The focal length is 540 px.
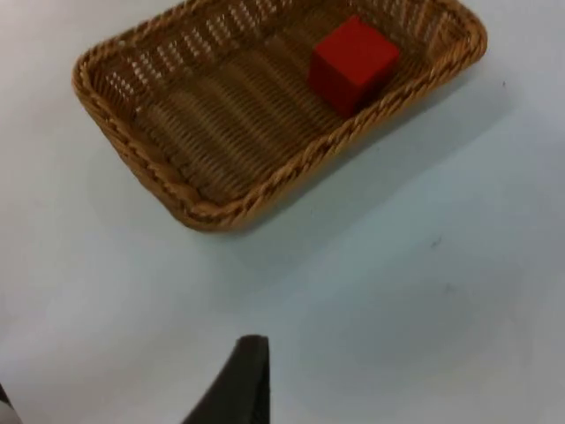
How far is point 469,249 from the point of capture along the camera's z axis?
0.41 m

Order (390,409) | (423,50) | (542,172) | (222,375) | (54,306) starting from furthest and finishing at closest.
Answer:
(423,50)
(542,172)
(54,306)
(390,409)
(222,375)

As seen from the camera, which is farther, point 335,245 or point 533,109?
point 533,109

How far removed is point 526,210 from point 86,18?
1.436 feet

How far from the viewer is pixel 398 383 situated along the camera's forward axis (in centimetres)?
37.0

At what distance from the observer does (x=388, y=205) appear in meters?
0.43

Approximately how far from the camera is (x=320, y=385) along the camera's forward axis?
370 millimetres

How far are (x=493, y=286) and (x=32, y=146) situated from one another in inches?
15.33

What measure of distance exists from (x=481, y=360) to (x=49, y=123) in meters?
0.40

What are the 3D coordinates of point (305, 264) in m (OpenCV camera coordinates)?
(0.019, 0.029, 0.410)

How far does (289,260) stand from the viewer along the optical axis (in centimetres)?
41.2

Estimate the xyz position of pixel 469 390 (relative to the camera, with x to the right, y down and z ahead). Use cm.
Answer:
(12.7, 11.1, 36.7)

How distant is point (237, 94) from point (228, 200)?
10.5 cm

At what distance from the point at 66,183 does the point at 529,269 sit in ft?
1.21

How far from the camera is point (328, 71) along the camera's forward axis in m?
0.42

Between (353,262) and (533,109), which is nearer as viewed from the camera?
(353,262)

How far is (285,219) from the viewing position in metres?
0.43

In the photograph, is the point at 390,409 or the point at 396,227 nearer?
the point at 390,409

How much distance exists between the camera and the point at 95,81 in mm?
414

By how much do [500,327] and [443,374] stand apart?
0.184 feet

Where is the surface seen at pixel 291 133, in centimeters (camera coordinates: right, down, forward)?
(0.9, -7.8, 44.7)

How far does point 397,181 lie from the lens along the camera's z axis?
442 mm

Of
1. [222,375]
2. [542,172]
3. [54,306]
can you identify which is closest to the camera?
[222,375]
